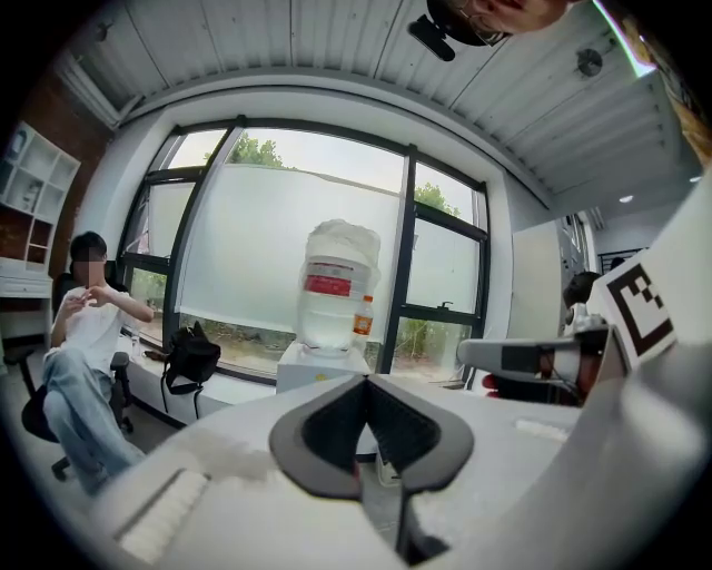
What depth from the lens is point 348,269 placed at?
1.743 feet

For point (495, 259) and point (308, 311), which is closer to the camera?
point (308, 311)

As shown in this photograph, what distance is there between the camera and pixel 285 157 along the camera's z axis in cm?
112.3

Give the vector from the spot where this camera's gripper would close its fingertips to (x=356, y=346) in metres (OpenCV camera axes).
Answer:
(-0.014, 0.141, 0.416)

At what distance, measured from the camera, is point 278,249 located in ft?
3.548

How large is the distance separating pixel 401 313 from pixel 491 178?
174.5 cm

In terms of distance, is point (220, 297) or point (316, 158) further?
point (316, 158)

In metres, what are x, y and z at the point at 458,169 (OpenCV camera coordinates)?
(1.043, -1.218, 1.379)

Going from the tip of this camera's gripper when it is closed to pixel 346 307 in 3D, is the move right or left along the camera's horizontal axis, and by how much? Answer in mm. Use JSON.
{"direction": "left", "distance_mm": 45}

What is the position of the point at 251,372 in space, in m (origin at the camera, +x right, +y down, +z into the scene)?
(-0.738, 0.595, 0.978)

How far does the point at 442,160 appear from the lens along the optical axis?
1343 millimetres

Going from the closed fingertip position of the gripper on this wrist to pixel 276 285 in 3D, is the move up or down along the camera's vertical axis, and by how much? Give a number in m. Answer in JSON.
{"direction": "up", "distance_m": 0.062}

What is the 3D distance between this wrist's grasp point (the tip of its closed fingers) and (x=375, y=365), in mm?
1187

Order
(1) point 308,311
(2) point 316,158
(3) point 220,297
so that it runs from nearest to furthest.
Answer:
(1) point 308,311
(3) point 220,297
(2) point 316,158

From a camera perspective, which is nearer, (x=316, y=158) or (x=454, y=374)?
(x=316, y=158)

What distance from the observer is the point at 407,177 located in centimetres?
121.9

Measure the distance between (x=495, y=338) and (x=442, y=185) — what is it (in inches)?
57.75

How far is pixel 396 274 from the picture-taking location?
1.145 meters

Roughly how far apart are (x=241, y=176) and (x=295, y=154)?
18.69 inches

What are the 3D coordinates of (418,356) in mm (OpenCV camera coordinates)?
(496, 575, 1276)

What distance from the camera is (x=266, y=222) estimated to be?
107.3 cm

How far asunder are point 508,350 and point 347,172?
1.492m

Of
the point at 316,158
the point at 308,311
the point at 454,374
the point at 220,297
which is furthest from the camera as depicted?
the point at 454,374

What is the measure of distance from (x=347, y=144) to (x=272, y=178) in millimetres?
727

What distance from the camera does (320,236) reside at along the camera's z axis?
525 mm

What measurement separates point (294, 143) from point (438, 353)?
2226 mm

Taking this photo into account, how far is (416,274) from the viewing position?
122.2cm
